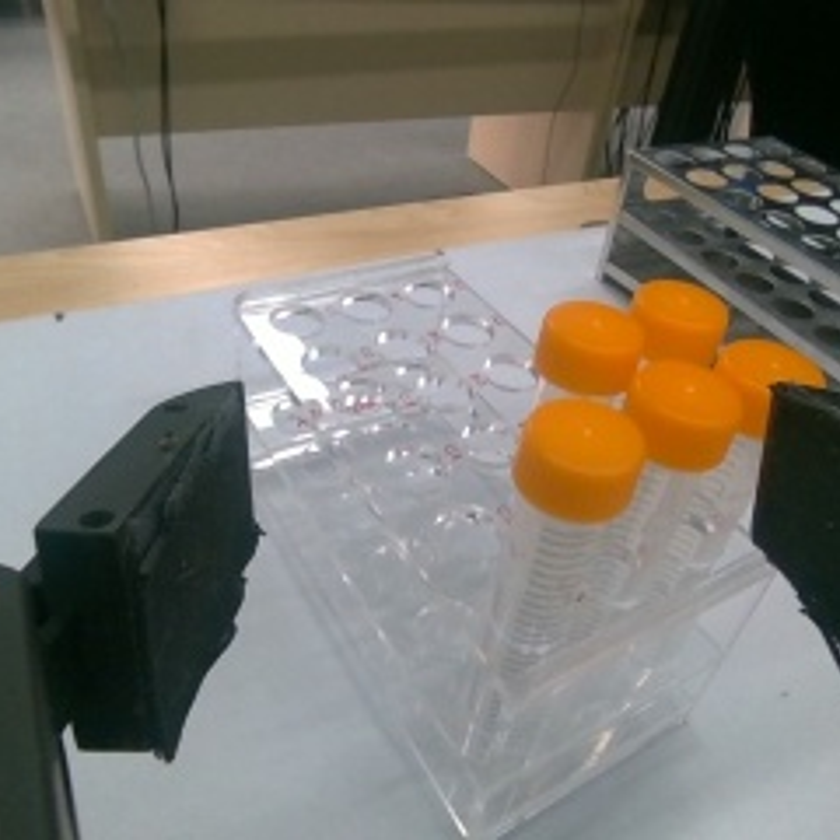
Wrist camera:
Starting a slow upward pan at the bottom of the picture, which would a viewer see before the other: the orange cap at (579, 460) or the orange-capped tube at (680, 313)?
(A) the orange-capped tube
(B) the orange cap
=> B
For someone being photographed and looking back at this camera, is the orange-capped tube on their right or left?
(A) left
(B) right
=> A
Which of the orange cap at (579, 460) or the orange-capped tube sits with a smaller gap to the image's upper border?
(A) the orange cap
(B) the orange-capped tube
=> B
